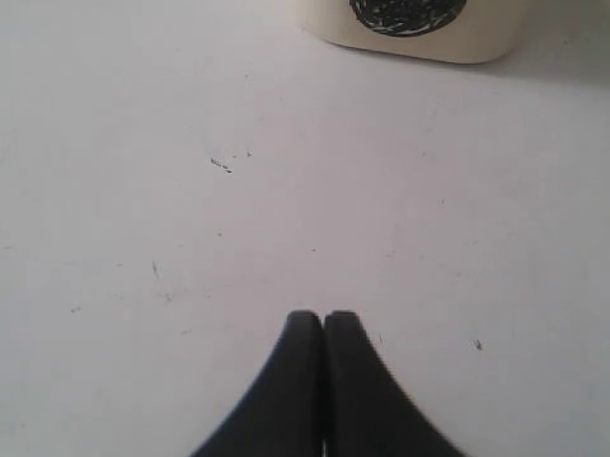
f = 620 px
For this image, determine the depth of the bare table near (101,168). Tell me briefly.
The bare table near (101,168) sits about 301 millimeters away.
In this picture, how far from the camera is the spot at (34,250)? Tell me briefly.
It's about 264 millimeters away.
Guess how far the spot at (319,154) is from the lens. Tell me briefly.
Approximately 325 millimeters.
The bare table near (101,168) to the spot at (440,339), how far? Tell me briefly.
Around 175 millimeters.
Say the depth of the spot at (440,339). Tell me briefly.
Approximately 257 millimeters.
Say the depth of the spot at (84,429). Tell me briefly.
Close to 218 millimeters.
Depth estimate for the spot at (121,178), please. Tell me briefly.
298 millimeters or so.
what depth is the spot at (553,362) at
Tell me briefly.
256 millimeters.
